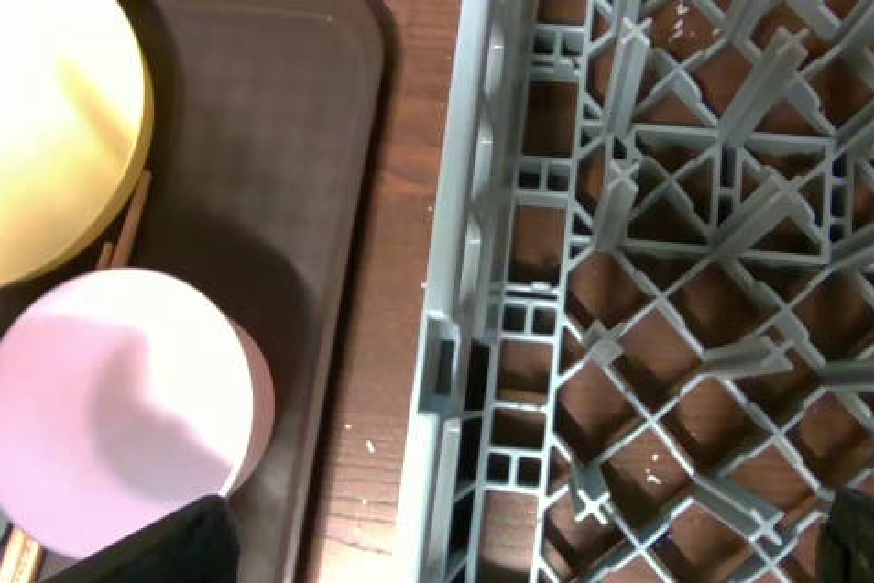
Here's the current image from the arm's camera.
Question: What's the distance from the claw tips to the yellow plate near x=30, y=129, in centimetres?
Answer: 36.2 centimetres

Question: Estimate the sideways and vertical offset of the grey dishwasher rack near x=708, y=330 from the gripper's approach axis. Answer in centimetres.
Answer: right by 8.7 centimetres and down by 4.5 centimetres

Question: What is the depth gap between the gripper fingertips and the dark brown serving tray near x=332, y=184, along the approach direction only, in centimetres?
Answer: 22.8 centimetres

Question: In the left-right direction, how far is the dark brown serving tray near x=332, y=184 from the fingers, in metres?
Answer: left by 0.095 metres

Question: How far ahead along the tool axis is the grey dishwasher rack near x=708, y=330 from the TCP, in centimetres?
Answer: 17.9 centimetres

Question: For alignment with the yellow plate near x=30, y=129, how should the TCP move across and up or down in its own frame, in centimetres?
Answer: left by 25.8 centimetres and up by 3.8 centimetres

